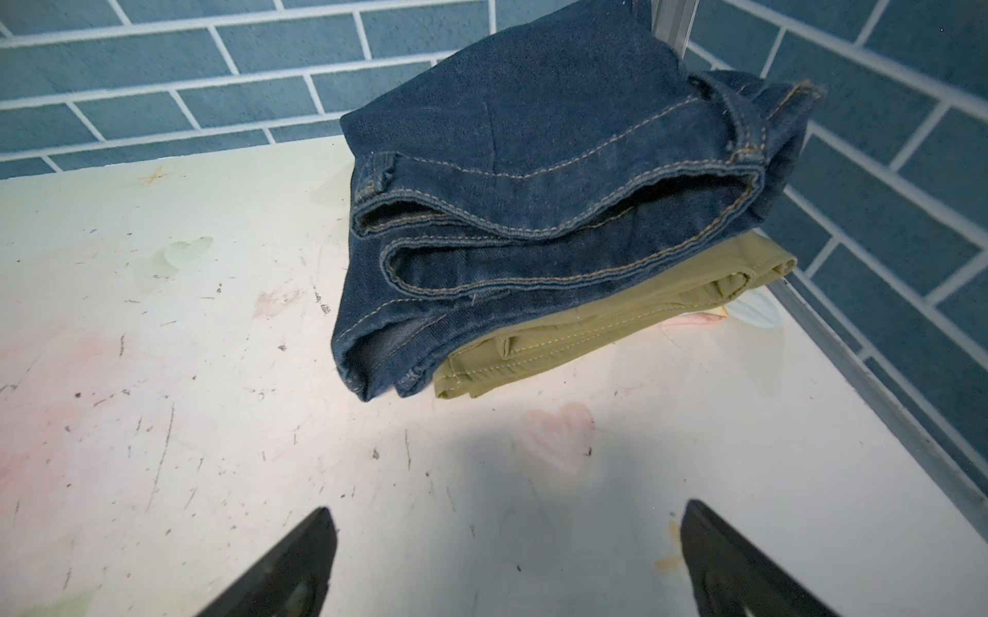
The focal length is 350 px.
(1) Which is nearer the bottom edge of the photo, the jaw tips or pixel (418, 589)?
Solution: Pixel (418, 589)
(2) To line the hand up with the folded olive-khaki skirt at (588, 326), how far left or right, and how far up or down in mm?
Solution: Right: 48 mm; up: 2 mm
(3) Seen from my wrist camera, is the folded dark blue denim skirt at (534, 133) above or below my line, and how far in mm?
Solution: Up: 88 mm
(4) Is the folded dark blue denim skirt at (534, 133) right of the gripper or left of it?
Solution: Right
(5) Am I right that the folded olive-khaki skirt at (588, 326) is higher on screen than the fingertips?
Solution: Yes
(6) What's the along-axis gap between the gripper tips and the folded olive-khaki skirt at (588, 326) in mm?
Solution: 102 mm
